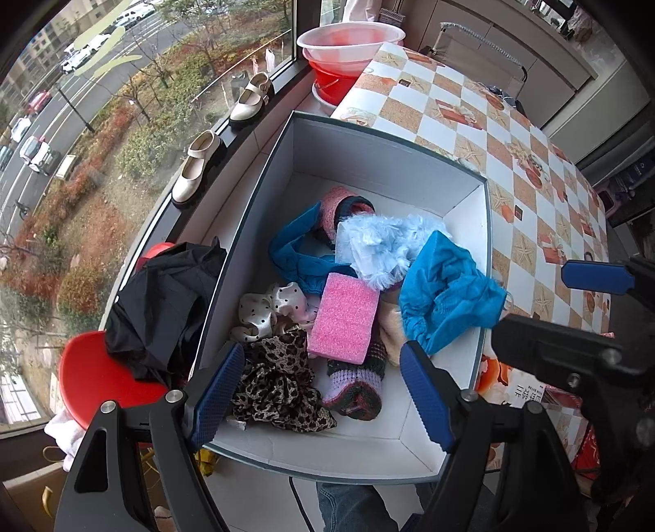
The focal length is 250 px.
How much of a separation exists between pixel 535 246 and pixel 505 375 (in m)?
0.249

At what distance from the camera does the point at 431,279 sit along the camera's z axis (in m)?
0.171

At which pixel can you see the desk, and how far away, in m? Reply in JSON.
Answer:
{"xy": [471, 119], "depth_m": 0.341}

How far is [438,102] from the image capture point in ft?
1.112

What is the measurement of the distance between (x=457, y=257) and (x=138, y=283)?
496 millimetres

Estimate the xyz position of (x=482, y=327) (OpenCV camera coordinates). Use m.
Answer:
(0.128, 0.038, 0.169)

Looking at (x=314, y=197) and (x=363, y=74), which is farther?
(x=363, y=74)

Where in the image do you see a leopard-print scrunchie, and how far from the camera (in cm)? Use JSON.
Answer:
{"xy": [278, 381], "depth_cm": 19.0}

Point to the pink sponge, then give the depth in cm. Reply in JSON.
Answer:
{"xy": [344, 317], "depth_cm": 19.6}

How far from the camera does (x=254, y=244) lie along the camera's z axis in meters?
0.211

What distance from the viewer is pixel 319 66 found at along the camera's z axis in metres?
0.662

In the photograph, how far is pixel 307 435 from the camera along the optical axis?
8.26 inches

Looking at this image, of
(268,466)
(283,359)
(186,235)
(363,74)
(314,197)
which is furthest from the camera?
(186,235)

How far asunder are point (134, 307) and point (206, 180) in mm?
448

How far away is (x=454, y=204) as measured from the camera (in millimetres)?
256

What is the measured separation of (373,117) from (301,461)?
42.2 centimetres

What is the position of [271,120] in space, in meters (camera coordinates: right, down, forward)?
(-0.198, -0.628, 0.834)

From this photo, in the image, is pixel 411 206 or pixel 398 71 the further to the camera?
pixel 398 71

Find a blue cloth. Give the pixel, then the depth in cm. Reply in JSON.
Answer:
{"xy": [446, 299], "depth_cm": 16.4}

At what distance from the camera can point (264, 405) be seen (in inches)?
7.20

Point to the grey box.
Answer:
(283, 172)

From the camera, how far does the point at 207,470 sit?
594 millimetres
